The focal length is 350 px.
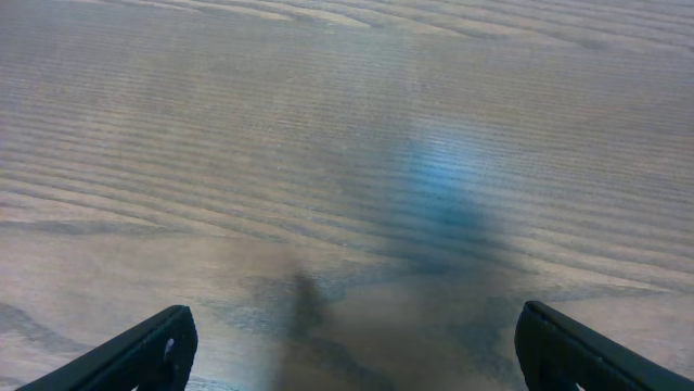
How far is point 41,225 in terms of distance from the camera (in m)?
0.194

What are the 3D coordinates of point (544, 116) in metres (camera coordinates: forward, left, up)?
(0.230, -0.128, 0.052)

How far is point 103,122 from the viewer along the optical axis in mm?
227

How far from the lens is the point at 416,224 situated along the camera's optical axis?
0.195m

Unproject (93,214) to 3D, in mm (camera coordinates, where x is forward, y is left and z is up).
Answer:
(197, 145, -10)

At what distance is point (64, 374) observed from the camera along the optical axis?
6.1 centimetres

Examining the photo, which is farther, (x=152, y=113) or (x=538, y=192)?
(x=152, y=113)

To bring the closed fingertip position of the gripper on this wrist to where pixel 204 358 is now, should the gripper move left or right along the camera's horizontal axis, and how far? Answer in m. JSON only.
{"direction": "left", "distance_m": 0.067}

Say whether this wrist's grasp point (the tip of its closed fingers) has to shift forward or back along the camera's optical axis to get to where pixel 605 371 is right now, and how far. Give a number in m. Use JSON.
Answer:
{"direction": "back", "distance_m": 0.033}

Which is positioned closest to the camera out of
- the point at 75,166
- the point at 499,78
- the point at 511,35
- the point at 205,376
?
the point at 205,376

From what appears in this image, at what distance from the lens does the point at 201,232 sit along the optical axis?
19.2 cm

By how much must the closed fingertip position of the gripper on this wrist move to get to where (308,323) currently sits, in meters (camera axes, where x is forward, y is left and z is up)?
(0.076, 0.019, -0.028)

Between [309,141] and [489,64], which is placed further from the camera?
[489,64]

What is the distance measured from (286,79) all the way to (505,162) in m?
0.154

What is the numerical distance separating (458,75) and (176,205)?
203 millimetres

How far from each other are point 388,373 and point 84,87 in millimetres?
268

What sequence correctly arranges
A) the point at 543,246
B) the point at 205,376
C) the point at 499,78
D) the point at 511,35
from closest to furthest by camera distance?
the point at 205,376, the point at 543,246, the point at 499,78, the point at 511,35

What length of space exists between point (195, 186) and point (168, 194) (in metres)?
0.016

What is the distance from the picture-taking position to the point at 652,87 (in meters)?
0.243

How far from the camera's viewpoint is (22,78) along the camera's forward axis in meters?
0.245

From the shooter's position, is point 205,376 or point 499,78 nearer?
point 205,376

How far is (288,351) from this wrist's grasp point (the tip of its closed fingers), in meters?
0.085

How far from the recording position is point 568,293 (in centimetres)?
17.7

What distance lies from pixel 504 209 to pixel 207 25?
252 mm

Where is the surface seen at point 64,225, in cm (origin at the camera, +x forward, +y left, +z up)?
(19.4, 15.9, -1.6)

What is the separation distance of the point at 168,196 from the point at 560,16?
1.038 feet

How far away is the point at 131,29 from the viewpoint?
10.56 inches
